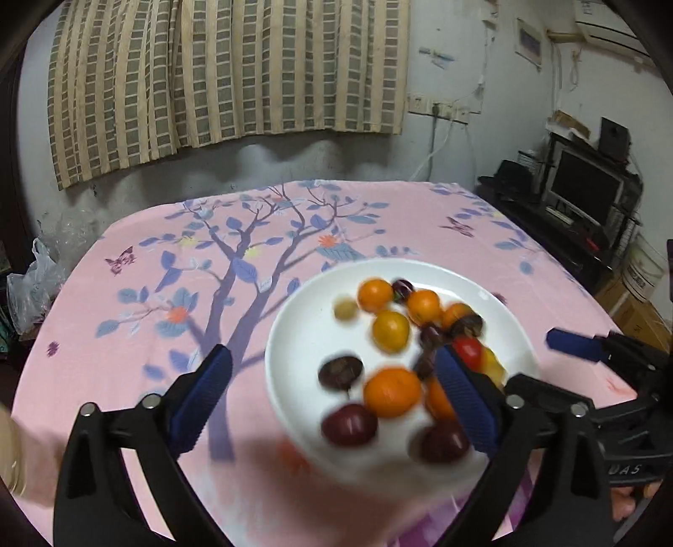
the point at (214, 257)/the point at (405, 299) closer to camera = the point at (405, 299)
the point at (324, 136) distance from viewpoint = 877 millimetres
farther from camera (the point at (518, 362) vs the point at (500, 88)) = the point at (500, 88)
the point at (472, 297) distance from viewpoint = 273 millimetres
